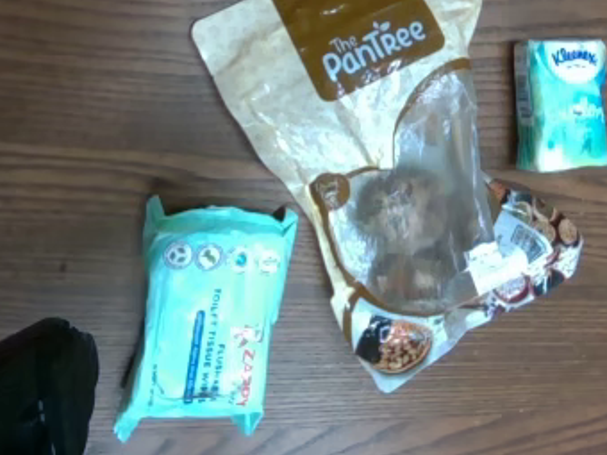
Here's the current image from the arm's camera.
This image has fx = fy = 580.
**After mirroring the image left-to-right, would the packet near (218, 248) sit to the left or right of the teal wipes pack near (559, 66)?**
right

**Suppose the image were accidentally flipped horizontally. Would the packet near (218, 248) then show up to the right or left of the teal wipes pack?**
right

